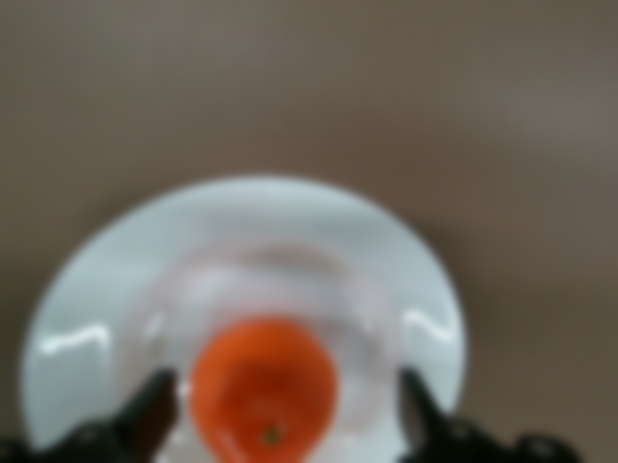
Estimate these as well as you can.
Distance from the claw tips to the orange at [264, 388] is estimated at 1.3 cm.
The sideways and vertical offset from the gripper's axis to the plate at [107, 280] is 9.1 cm to the left and 3.8 cm up.
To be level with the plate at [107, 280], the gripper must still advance 2.3 cm.
